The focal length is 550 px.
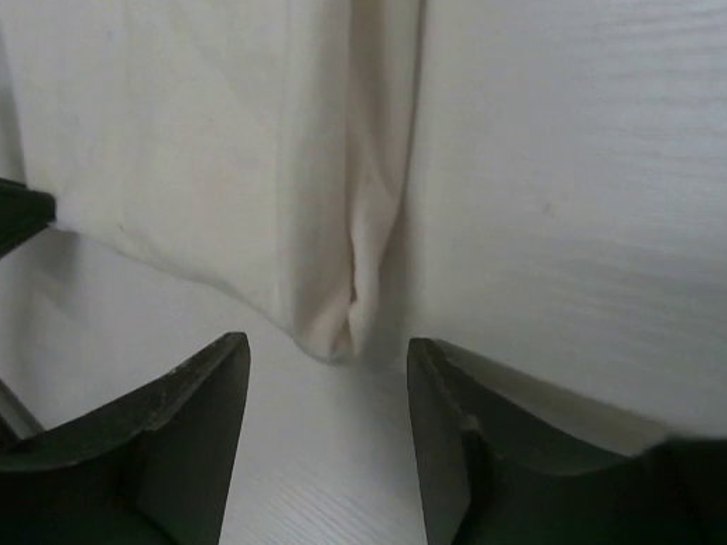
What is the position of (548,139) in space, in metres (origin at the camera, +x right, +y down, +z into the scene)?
(0.040, -0.028, 0.120)

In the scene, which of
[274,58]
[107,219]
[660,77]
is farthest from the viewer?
[107,219]

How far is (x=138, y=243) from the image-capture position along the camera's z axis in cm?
24.8

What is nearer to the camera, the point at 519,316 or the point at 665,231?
the point at 665,231

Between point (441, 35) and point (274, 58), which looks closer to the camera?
point (441, 35)

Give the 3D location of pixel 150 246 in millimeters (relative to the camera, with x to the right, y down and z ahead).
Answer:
(-94, -11, 241)

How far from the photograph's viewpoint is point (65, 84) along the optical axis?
10.85 inches

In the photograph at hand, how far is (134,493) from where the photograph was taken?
6.8 cm

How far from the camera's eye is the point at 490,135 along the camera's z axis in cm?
12.8

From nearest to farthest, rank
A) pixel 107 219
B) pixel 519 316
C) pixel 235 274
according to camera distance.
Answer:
pixel 519 316 < pixel 235 274 < pixel 107 219

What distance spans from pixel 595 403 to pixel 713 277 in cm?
3.6

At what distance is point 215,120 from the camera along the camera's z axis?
197 mm

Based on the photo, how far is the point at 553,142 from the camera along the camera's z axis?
0.390 feet

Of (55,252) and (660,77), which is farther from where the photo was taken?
(55,252)

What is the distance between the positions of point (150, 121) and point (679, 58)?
7.59 inches

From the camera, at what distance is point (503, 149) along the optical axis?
12.7 centimetres

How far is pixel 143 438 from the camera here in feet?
0.254

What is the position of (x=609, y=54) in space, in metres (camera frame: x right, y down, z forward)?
(0.048, -0.043, 0.109)

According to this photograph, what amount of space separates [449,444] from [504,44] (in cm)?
8.7

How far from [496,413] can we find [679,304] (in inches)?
1.80

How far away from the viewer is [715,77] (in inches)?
3.88

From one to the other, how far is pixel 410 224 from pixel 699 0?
7.6 cm
